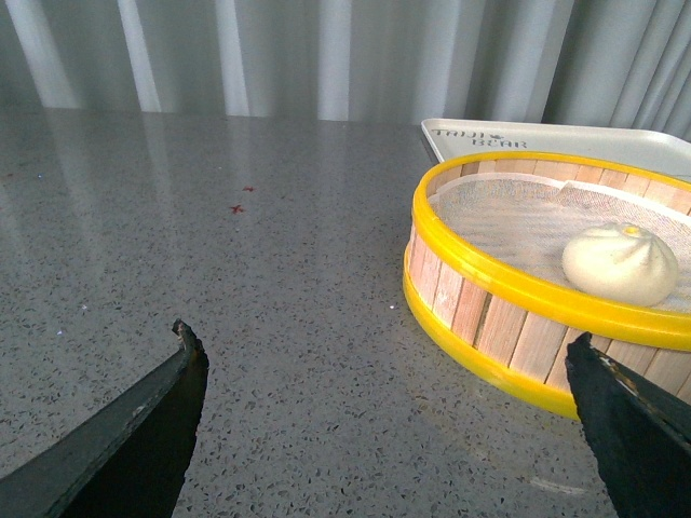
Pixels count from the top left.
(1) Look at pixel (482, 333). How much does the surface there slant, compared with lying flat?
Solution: 89°.
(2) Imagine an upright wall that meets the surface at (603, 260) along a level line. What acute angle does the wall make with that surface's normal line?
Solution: 54°.
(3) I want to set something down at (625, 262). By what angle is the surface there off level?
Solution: 47°.
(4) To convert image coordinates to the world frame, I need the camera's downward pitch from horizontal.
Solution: 31°.
